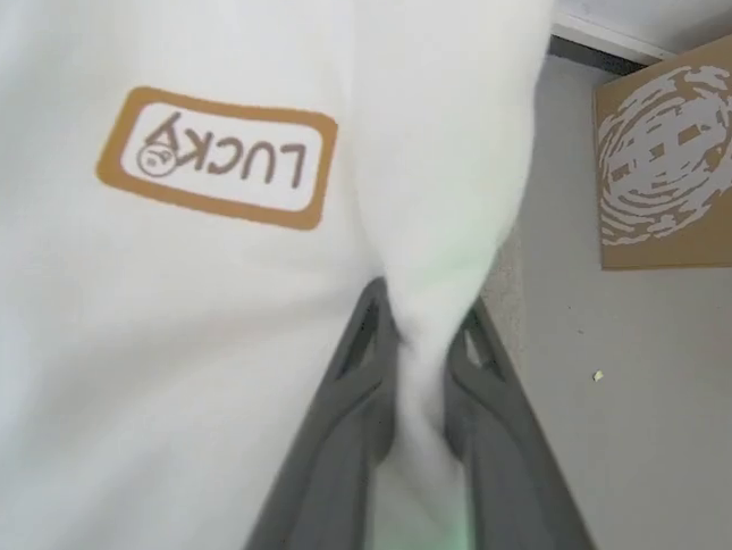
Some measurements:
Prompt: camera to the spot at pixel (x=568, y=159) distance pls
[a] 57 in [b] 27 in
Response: b

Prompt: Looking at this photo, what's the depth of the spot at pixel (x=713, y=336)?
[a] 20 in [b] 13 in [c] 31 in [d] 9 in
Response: c

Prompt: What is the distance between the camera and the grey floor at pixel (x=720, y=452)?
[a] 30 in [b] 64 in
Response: a

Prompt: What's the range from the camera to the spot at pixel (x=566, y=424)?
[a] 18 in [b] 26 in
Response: b

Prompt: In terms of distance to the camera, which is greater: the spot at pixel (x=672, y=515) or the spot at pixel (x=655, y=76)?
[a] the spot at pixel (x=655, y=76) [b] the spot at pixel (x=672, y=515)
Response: b

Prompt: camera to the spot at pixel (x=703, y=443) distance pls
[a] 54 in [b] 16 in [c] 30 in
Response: c

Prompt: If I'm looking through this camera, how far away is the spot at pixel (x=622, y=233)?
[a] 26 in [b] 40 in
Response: a

